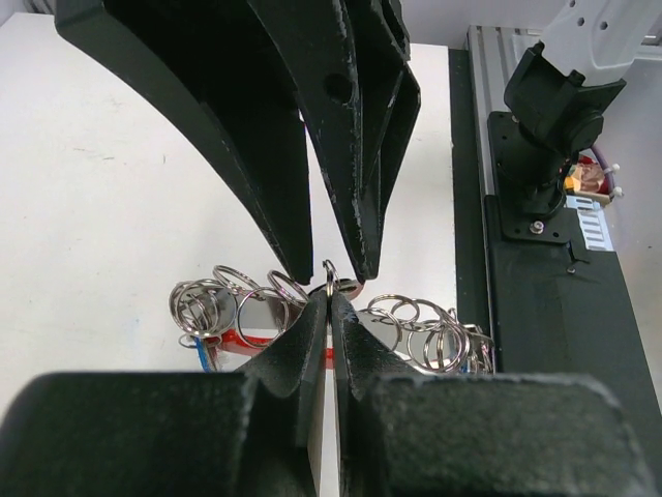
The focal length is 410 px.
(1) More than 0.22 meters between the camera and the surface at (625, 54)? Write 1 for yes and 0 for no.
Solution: 1
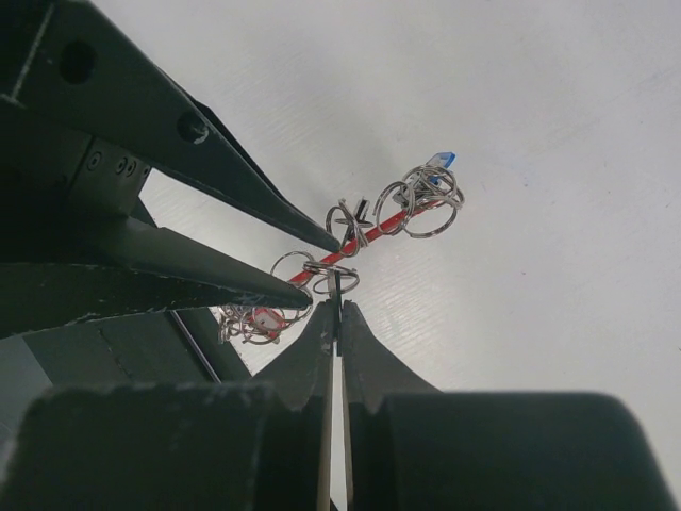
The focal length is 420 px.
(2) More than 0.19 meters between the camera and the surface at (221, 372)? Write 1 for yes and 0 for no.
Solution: 1
